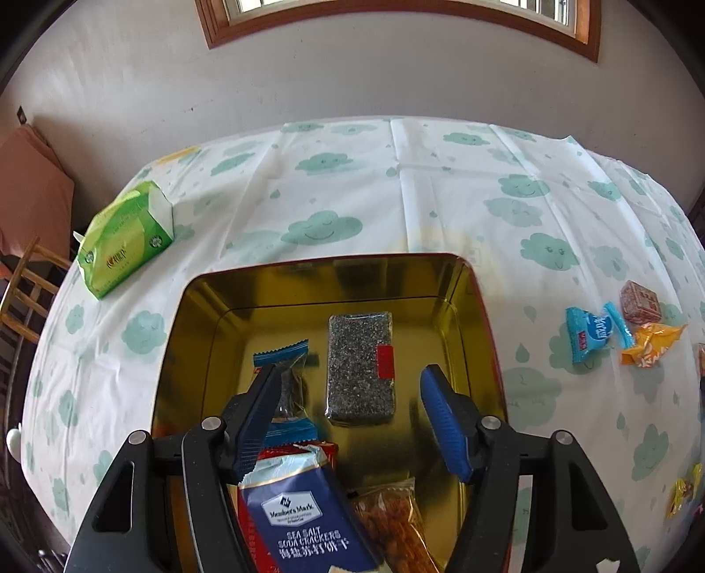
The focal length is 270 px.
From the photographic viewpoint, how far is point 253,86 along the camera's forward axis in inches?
30.71

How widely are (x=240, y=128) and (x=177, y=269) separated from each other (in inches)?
41.48

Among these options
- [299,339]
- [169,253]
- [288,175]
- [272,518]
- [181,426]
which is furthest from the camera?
[288,175]

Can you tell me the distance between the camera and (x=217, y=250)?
23.5 cm

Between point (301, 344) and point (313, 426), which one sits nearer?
point (313, 426)

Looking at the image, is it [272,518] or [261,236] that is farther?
[261,236]

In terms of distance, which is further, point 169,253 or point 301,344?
point 169,253

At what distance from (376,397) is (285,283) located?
88 mm

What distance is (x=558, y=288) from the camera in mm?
178

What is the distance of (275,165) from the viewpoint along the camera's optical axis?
30.4cm

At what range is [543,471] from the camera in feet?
0.18

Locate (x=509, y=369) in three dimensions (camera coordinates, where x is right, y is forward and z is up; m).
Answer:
(0.104, 0.153, -0.046)

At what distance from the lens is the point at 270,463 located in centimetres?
11.1

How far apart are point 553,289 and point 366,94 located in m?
1.00

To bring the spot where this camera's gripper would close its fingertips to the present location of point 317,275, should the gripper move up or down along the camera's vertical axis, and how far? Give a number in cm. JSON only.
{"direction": "up", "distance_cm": 4.9}

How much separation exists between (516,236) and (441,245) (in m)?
0.08

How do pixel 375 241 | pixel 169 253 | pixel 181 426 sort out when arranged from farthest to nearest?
pixel 169 253, pixel 375 241, pixel 181 426

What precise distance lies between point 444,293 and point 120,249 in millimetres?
320

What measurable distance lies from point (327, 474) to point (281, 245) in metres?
0.18

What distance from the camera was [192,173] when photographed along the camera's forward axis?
0.35m

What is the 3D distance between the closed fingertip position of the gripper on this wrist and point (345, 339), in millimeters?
21

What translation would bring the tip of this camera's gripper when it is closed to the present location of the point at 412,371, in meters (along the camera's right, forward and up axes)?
(0.038, 0.032, -0.010)

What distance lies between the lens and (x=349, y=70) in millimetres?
729

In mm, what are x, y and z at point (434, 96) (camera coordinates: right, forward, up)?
(315, 776, 763)

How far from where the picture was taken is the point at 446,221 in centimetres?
22.5

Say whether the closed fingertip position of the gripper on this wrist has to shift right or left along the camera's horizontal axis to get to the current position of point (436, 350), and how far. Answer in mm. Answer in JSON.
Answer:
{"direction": "right", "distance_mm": 56}

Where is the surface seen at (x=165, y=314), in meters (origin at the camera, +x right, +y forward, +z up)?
(-0.168, 0.205, -0.014)
